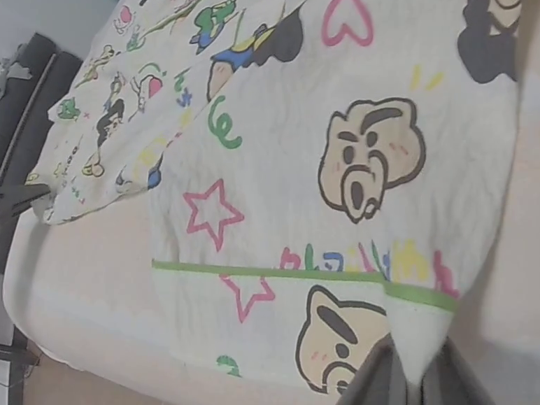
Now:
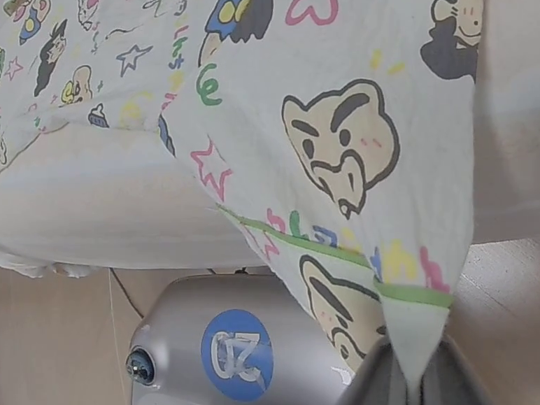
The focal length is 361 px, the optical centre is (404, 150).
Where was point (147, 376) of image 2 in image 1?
out of view
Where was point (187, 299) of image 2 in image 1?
out of view
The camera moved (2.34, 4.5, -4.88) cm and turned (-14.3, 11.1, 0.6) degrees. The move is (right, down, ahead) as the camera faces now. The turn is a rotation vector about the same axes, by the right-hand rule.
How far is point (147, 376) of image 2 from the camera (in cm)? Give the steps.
Match in image 1: out of view, so can't triangulate
Depth ≈ 33.2 cm
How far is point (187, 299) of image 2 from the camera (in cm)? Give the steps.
Match in image 1: out of view, so can't triangulate
Depth ≈ 36.8 cm
